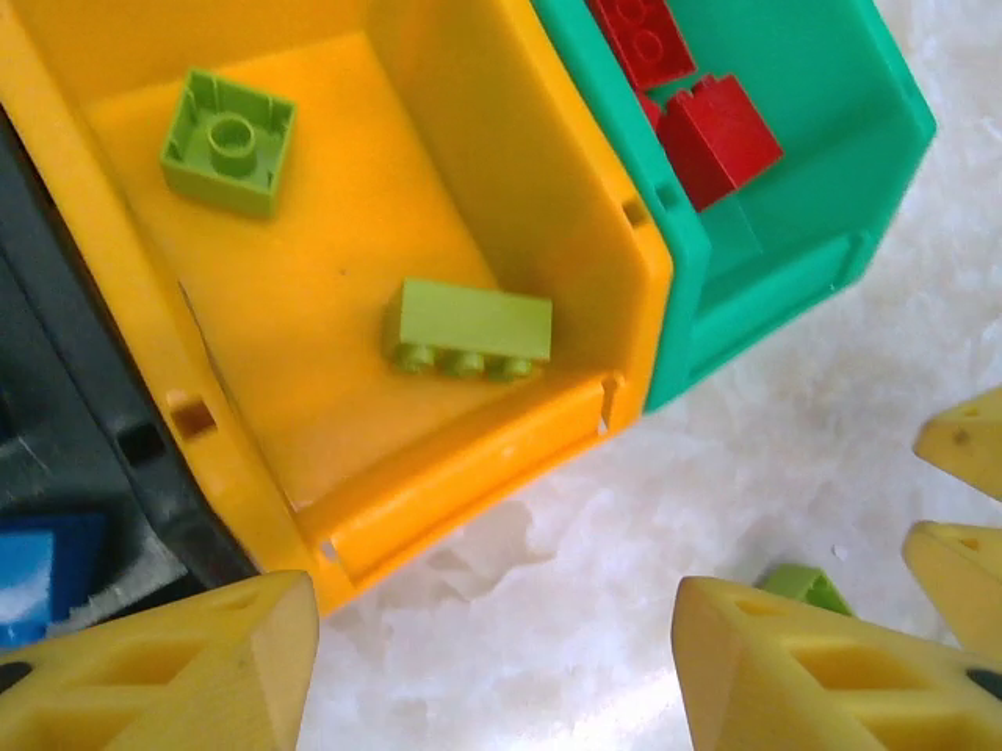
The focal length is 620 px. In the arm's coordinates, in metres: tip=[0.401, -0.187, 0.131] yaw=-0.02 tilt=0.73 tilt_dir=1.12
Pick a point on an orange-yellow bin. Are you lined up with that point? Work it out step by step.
Orange-yellow bin: at (450, 160)
Going straight down, the gripper lands at: (393, 560)
Gap right in the image ~ 0.018 m
Gap up in the image ~ 0.130 m
Image right, in the arm's axes = (cos(yaw), sin(yaw)) = (cos(-0.02), sin(-0.02)) = (1.000, -0.020)
Image up, in the arm's axes = (-sin(yaw), cos(yaw)) = (0.020, 1.000)
Move = gap right * image right + gap up * image up = 0.018 * (1.000, -0.020) + 0.130 * (0.020, 1.000) = (0.021, 0.130) m
Target = tip + move = (0.401, -0.187) + (0.021, 0.130) = (0.422, -0.057) m
Length of the move = sqrt(0.021**2 + 0.130**2) = 0.132 m
Lined up (within 0.02 m)? 0.132 >= 0.02, so no
